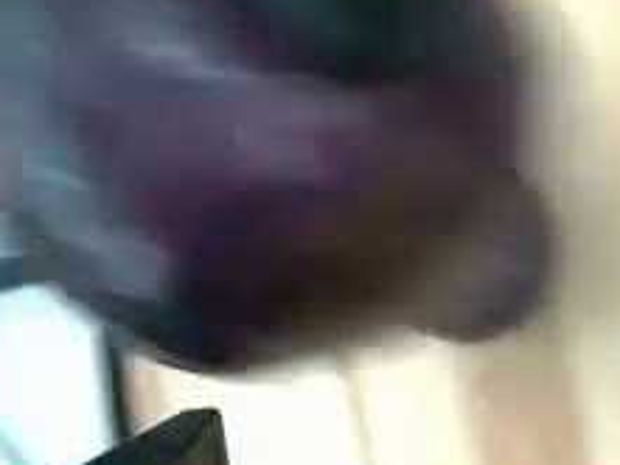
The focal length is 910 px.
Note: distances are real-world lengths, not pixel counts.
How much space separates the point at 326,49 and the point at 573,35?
0.251m

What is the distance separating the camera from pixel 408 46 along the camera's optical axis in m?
0.081

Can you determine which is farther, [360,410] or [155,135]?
[360,410]

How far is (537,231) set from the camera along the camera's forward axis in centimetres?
28.4

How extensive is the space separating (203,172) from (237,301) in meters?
0.013

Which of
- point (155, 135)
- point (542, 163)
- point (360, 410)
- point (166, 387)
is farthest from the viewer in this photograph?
point (166, 387)

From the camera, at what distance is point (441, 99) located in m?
0.082

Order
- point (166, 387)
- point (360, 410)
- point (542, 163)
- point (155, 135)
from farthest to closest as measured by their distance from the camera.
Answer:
1. point (166, 387)
2. point (360, 410)
3. point (542, 163)
4. point (155, 135)

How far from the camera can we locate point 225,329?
90 mm

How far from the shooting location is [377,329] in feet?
0.301

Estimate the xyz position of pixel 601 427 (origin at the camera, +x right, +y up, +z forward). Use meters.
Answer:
(0.095, -0.063, 0.286)

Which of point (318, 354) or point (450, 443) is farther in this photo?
point (450, 443)

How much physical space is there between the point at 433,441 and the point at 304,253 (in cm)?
26.2

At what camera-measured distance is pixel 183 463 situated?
93 millimetres

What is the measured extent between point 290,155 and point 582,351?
23.6cm

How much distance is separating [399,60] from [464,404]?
259 millimetres

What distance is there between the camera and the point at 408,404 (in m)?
0.339

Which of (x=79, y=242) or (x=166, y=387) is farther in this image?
(x=166, y=387)

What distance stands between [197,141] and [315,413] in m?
0.299

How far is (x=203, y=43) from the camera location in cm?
8.4

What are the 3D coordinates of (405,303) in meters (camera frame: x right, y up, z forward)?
(0.010, -0.007, 0.089)

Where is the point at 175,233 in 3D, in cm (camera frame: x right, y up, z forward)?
(-1.2, 0.0, 8.7)

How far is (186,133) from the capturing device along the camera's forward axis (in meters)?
0.084
